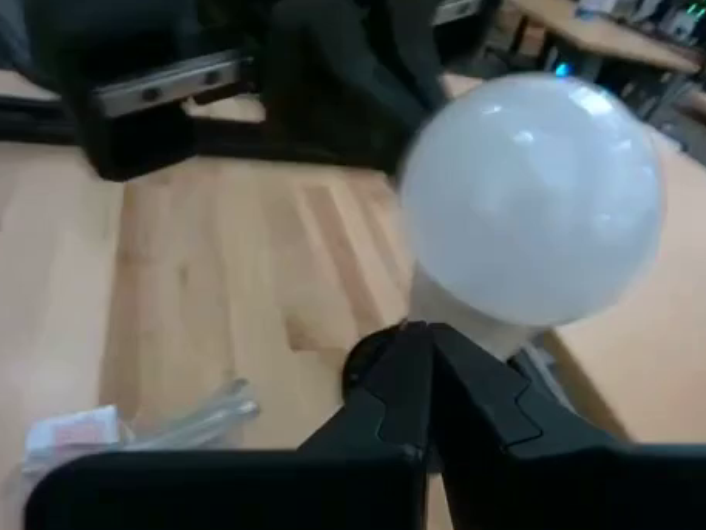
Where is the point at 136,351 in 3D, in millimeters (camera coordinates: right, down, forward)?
(-160, 64, 388)

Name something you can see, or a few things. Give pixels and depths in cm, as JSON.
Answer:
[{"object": "bulb", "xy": [533, 197], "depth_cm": 9.8}]

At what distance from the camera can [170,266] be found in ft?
1.531

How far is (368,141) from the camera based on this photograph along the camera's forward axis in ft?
0.587

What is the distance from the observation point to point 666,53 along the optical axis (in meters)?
2.321

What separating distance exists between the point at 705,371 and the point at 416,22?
0.522 meters

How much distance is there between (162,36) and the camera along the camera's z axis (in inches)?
6.17

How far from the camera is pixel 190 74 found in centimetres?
16.7

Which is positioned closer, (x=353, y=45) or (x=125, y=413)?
(x=353, y=45)

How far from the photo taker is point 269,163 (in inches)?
25.60

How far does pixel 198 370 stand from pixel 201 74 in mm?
267

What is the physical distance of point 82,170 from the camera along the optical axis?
550 millimetres

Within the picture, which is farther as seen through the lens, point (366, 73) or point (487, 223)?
point (366, 73)

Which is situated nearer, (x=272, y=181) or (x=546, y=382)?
(x=546, y=382)

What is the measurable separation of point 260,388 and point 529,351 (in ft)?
0.808

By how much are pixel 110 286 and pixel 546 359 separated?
0.402 m

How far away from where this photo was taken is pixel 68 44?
0.467ft

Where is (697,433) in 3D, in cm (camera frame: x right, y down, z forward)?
(31.3, 15.3, 43.3)
